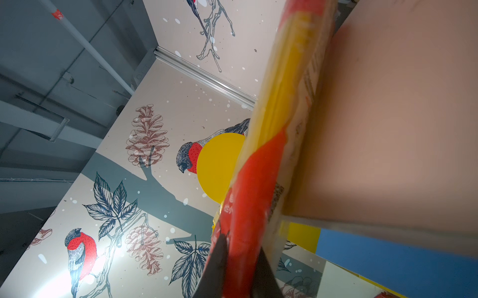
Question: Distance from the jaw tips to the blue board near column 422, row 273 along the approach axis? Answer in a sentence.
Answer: Depth-wise, along the approach, the blue board near column 422, row 273 lies in front of the fingers by 3.1 in.

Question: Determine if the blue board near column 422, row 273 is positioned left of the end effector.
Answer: no

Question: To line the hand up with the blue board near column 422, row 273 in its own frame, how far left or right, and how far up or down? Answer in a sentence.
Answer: The alignment correction needed for the blue board near column 422, row 273 in the tool frame is 10.3 in right and 6.7 in down.

